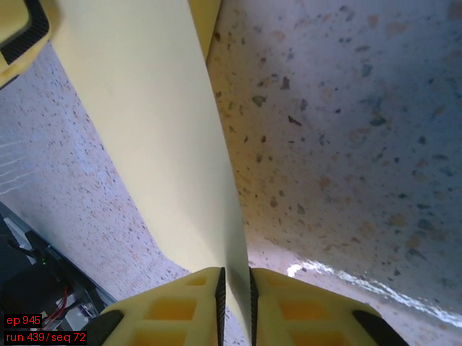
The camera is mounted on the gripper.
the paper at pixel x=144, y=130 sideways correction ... 37 mm left
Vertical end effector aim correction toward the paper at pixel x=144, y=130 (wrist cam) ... up
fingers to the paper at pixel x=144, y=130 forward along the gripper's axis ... 44 mm
